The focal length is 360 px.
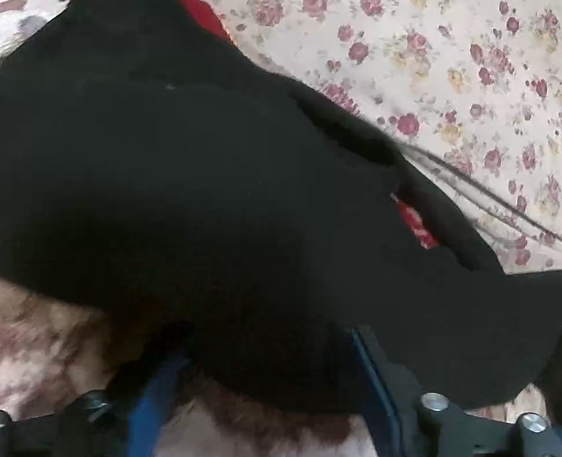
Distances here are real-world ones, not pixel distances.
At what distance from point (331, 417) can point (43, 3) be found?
0.326 meters

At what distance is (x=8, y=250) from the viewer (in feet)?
0.297

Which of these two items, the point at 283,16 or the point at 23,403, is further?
the point at 283,16

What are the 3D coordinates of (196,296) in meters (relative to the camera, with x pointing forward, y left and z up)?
(0.111, 0.027, -0.022)

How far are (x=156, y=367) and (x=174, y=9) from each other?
241 millimetres

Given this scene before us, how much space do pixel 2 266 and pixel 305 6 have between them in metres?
0.352

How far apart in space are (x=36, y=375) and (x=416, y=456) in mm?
106

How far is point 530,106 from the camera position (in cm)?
35.8

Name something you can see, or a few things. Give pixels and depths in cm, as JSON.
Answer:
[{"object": "flowered quilt", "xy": [471, 41], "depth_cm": 33.4}]

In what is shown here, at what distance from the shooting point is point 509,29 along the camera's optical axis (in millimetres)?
329

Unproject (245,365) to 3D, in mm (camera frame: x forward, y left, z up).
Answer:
(116, 12, -47)

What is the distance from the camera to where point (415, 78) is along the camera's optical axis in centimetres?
34.0

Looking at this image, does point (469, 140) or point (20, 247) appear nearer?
point (20, 247)

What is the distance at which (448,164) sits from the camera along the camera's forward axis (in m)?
0.363

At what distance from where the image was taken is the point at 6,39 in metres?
0.125

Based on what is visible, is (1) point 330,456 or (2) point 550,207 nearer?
(1) point 330,456

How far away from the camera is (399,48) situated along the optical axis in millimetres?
330

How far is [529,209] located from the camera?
37.4cm
